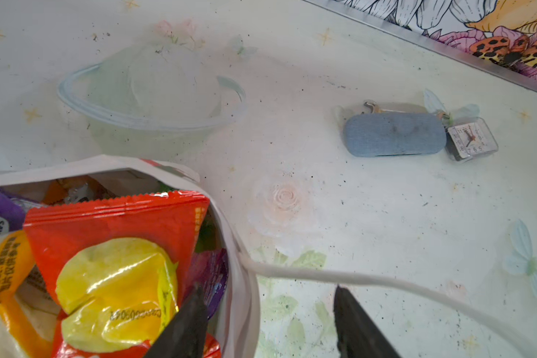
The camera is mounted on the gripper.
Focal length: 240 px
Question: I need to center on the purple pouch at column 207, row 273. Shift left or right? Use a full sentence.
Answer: The side of the gripper that the purple pouch at column 207, row 273 is on is the left.

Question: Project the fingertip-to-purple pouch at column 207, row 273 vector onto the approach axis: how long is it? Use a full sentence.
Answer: In the gripper's forward direction, the gap from the tips to the purple pouch at column 207, row 273 measures 4.3 cm.

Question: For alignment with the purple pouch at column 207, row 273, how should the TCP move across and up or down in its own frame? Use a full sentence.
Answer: In the gripper's own frame, pointing the fingers straight at the purple pouch at column 207, row 273 calls for a shift of 3.6 cm left and 3.4 cm down.

